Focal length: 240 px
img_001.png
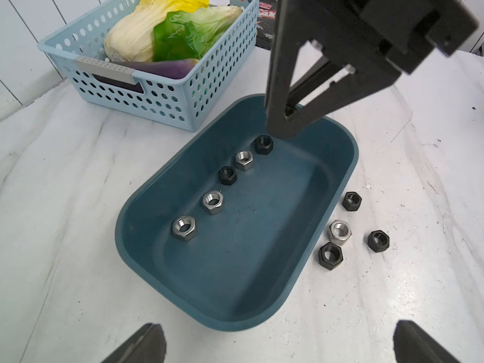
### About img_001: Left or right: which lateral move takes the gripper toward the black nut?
Right

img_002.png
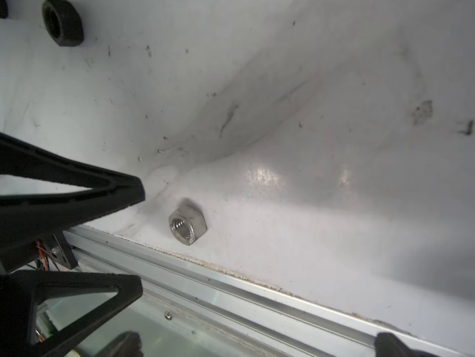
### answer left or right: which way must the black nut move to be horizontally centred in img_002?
Right

